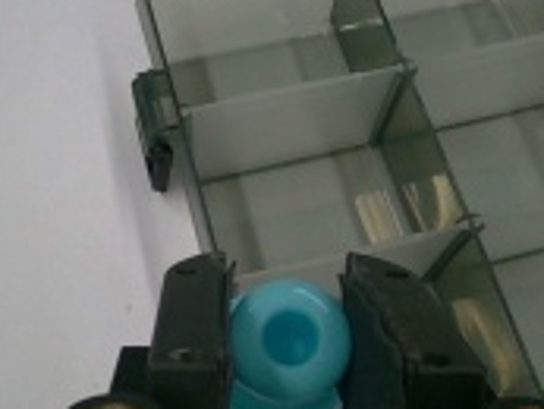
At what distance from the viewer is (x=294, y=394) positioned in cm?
9.1

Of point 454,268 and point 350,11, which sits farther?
point 350,11

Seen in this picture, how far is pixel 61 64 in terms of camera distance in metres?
0.24

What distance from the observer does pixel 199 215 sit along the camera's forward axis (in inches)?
6.83

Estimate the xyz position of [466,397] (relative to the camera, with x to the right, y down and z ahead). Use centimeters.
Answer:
(2.0, 2.0, 7.2)

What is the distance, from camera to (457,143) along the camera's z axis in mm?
233

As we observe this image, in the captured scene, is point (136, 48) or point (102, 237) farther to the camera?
point (136, 48)

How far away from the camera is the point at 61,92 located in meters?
0.23

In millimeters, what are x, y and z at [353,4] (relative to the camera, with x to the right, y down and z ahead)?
(25, -62, 220)

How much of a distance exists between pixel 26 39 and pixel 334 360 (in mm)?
193

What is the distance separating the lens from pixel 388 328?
83mm

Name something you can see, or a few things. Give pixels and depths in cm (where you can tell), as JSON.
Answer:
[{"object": "box", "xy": [495, 196]}, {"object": "knob", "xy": [284, 360], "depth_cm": 9.4}]

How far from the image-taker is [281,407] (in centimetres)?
9.2

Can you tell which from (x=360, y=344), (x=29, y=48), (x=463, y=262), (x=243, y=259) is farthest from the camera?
(x=29, y=48)

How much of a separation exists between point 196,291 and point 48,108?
15.8 cm

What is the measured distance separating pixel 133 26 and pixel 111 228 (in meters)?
0.08

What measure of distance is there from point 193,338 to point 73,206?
0.15m

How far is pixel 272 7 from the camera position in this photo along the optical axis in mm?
227
